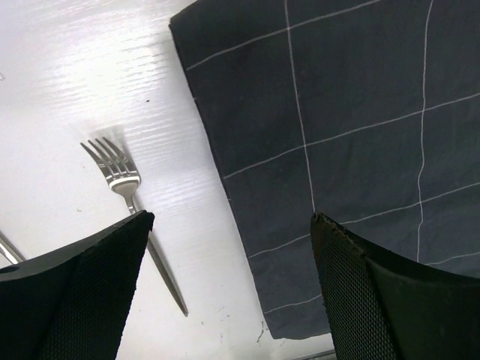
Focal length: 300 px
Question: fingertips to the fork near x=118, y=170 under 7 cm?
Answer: No.

